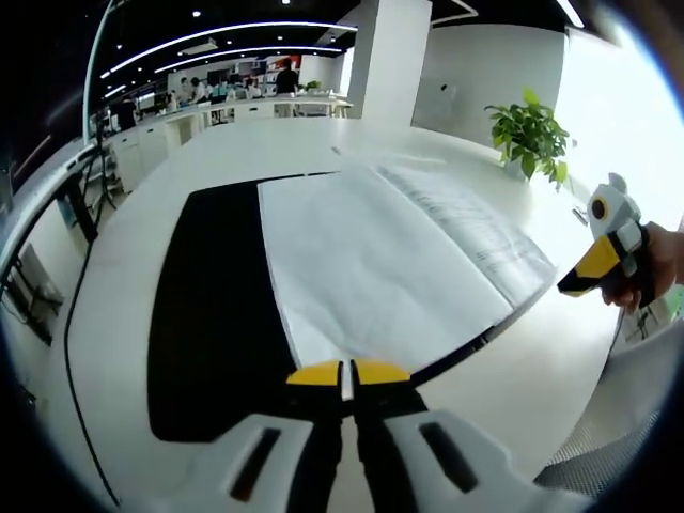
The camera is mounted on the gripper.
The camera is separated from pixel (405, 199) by 28.1 cm.
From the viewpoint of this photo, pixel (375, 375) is 8.7 cm away.
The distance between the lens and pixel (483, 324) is 15.3 cm.
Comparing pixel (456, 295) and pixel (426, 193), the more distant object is pixel (426, 193).
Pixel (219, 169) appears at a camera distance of 34.9 cm.
